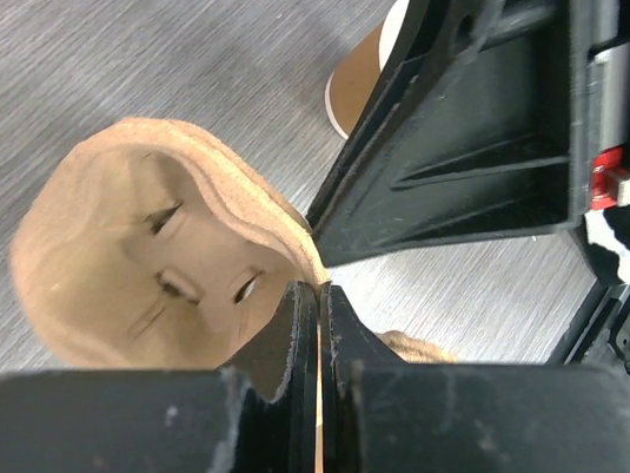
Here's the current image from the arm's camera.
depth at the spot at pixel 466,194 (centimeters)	14.3
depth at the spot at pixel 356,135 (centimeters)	15.1
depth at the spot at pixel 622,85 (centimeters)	11.1
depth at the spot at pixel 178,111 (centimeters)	27.6
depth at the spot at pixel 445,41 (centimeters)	11.4
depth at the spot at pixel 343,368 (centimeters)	7.8
